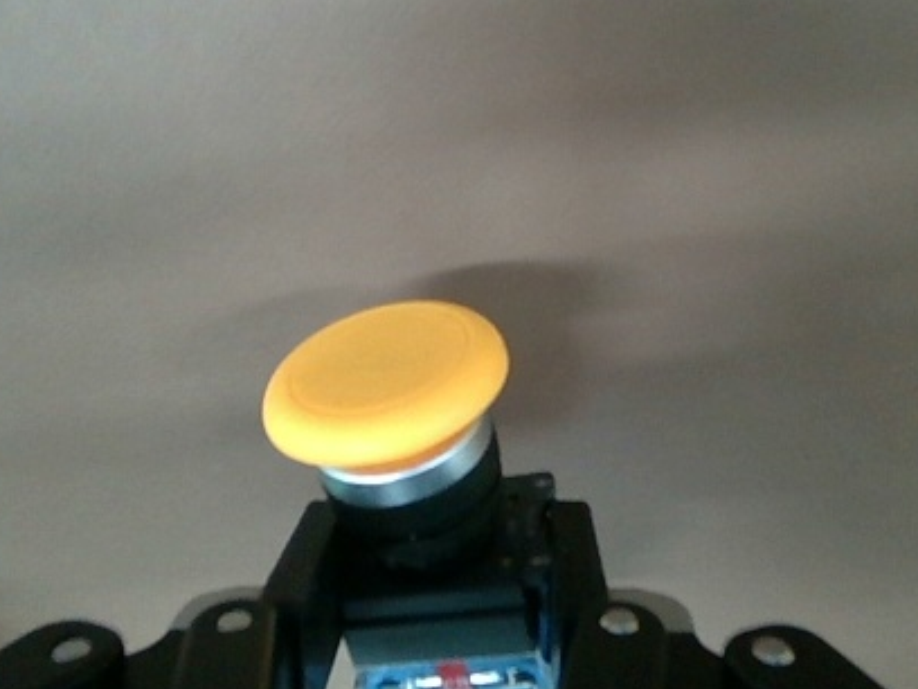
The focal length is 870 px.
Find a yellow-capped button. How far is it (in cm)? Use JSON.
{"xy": [388, 386], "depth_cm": 14.5}
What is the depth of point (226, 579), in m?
0.207
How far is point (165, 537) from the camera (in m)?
0.203
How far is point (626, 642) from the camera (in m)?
0.112
